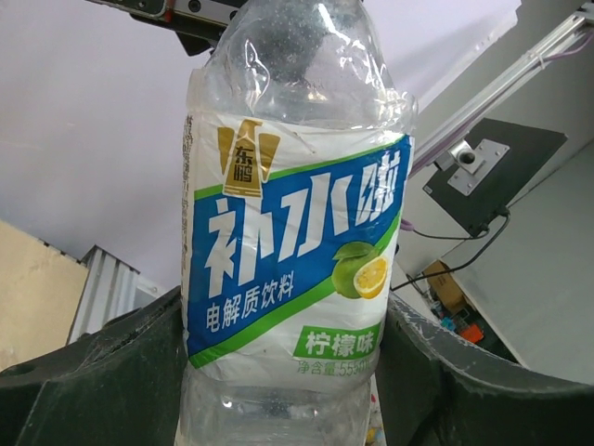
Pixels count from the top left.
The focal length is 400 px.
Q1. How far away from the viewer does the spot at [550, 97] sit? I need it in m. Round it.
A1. 2.2 metres

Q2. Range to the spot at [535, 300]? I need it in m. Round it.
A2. 2.4 metres

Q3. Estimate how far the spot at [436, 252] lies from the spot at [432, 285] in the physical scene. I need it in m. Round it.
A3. 0.3 metres

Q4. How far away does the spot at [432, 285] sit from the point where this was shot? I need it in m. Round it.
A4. 2.9 metres

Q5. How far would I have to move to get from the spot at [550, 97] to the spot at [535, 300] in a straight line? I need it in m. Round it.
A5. 1.2 metres

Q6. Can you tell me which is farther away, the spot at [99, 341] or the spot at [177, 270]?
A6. the spot at [177, 270]

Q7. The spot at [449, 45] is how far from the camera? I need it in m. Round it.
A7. 0.8 metres

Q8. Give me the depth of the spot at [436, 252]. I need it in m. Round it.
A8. 3.1 metres

